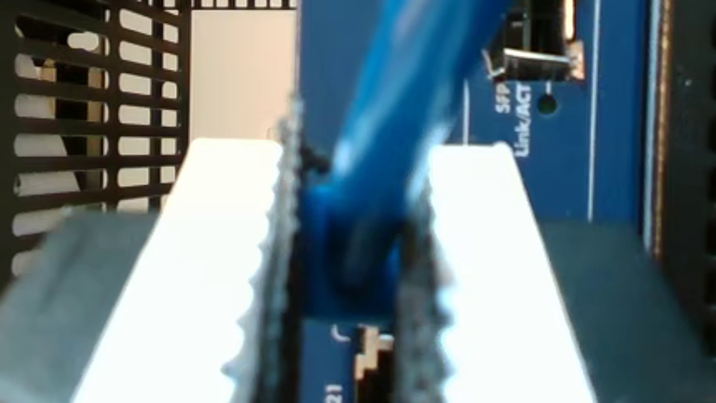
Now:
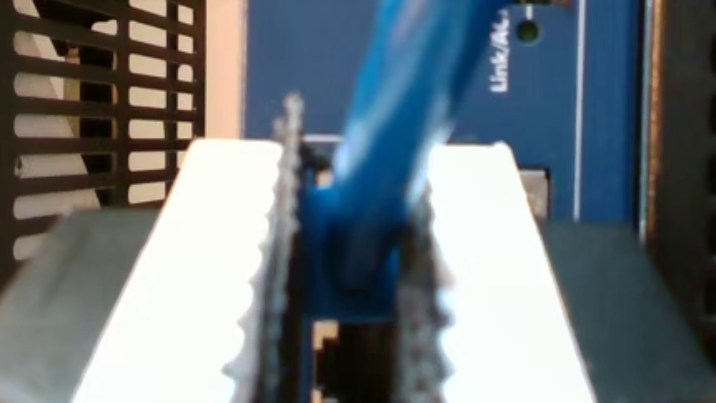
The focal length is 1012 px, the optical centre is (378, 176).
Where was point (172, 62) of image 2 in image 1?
[156, 80]
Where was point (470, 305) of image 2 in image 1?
moved
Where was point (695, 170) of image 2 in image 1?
[694, 233]
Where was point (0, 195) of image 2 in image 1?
[0, 210]
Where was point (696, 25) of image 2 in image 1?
[696, 110]
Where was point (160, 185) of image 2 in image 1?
[145, 200]
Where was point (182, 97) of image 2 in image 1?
[166, 114]
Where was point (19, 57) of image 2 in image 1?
[19, 79]
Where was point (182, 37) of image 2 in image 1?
[166, 55]
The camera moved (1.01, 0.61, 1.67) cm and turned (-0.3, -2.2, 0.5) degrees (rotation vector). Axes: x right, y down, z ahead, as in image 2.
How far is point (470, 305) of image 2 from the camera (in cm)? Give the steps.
Match in image 1: it moved, so can't triangulate
Depth ≈ 8.0 cm
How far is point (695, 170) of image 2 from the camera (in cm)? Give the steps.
Match in image 1: (694, 233)
Lens distortion: small
With the camera's turn undone = (694, 233) rotated by (0.3, 2.2, -0.5) degrees = (738, 225)
Parallax in y = 225 - 170 = 55 px
Pixels from centre = 225 - 176 = 49 px
Depth = (focal length * move down - pixels from centre * move ahead) / parallax = (1012 * 0.61 - 49 * 1.67) / 55 = (617.32 - 81.83) / 55 = 535.49 / 55 = 9.7 cm
